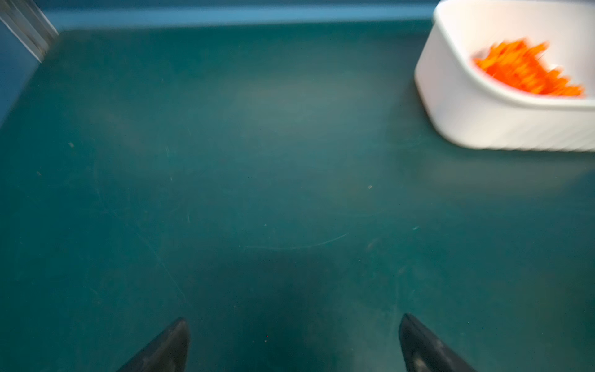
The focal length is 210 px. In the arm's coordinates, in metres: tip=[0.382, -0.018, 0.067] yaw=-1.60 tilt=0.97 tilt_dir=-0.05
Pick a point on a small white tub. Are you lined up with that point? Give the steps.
Small white tub: pixel (484, 115)
Spot straight below the gripper: (289, 323)
Offset right in the image ≈ 0.167 m
Offset up in the image ≈ 0.145 m
Image right, in the arm's axes = (cos(yaw), sin(yaw)) = (cos(-1.60), sin(-1.60)) = (-0.029, -1.000)
Image up, in the arm's axes = (-sin(yaw), cos(yaw)) = (1.000, -0.029)
Move = offset right * image right + offset up * image up = 0.167 * (-0.029, -1.000) + 0.145 * (1.000, -0.029) = (0.140, -0.171) m
Target = tip + move = (0.382, -0.018) + (0.140, -0.171) = (0.522, -0.189) m
Length of the move = sqrt(0.140^2 + (-0.171)^2) = 0.221 m
Lined up (within 0.02 m)? 0.221 >= 0.02, so no
